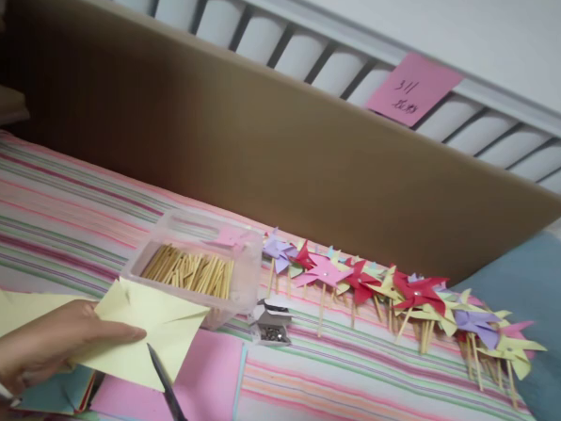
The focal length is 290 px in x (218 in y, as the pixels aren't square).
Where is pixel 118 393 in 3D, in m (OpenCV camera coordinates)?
(-0.160, 0.243, 0.239)

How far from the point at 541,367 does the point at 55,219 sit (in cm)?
100.0

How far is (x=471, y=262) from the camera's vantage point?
920mm

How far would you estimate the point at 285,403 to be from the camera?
33.7 cm

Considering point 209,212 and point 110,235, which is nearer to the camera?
point 110,235

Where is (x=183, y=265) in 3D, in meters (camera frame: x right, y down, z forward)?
(-0.160, 0.119, 0.455)

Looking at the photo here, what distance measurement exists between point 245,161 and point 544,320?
2.668ft

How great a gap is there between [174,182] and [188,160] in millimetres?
92

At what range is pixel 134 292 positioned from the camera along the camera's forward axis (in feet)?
0.802

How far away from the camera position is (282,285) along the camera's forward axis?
0.553m

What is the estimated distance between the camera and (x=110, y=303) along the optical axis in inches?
8.96

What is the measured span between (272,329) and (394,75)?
74.7cm

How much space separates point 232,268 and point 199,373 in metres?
0.222

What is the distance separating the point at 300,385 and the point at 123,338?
287mm

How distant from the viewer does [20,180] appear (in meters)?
0.475

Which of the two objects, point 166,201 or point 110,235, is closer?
point 110,235

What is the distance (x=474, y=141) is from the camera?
90.2cm

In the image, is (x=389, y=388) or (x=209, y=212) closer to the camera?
(x=389, y=388)

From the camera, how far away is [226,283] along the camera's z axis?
0.446 m

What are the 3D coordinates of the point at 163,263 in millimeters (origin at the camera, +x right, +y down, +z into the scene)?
(-181, 109, 424)

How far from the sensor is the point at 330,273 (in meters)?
0.594
